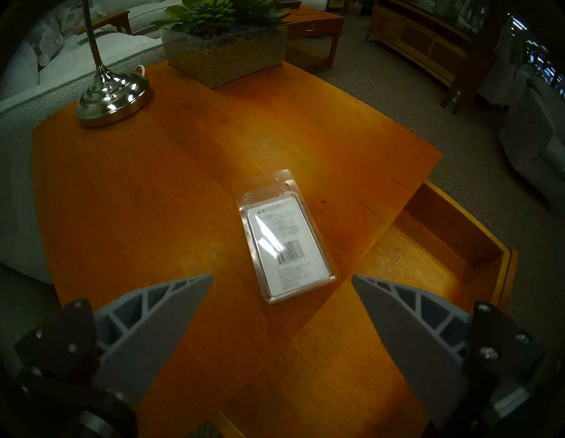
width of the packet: 74mm
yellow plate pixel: yellow plate not visible
